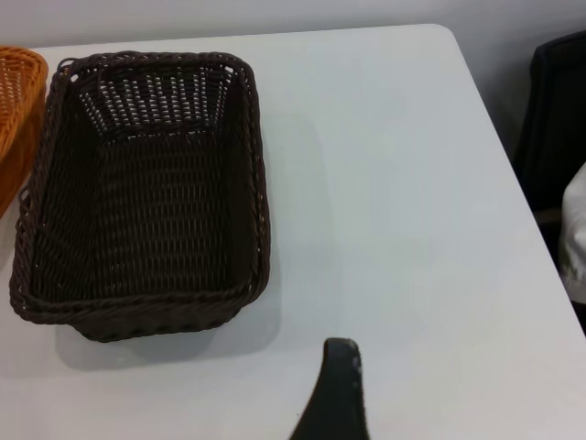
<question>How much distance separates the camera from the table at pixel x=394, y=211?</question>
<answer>0.568 m</answer>
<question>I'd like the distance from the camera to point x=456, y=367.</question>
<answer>0.480 m</answer>
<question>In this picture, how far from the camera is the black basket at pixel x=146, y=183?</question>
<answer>0.584 m</answer>
